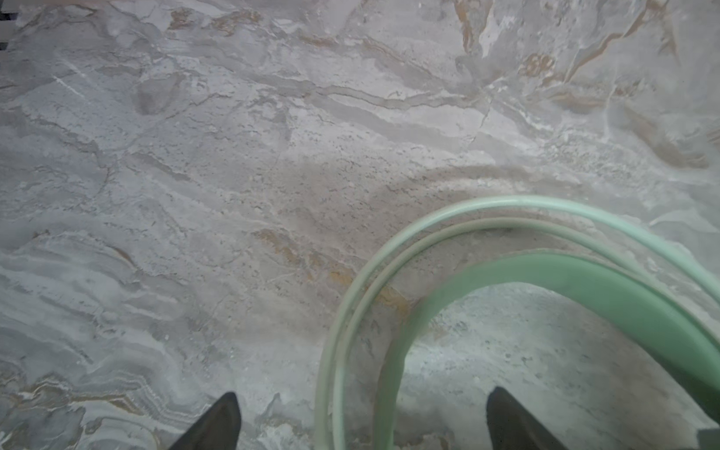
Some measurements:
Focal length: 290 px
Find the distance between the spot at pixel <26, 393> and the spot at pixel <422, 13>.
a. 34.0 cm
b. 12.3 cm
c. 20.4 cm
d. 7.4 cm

a

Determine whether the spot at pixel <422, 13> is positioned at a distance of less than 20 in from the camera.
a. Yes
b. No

a

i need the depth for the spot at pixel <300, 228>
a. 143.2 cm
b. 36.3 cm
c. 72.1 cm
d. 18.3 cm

d

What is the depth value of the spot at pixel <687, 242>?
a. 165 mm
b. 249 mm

a

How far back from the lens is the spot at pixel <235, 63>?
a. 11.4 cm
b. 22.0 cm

b

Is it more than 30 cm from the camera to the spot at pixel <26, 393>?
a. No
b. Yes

a

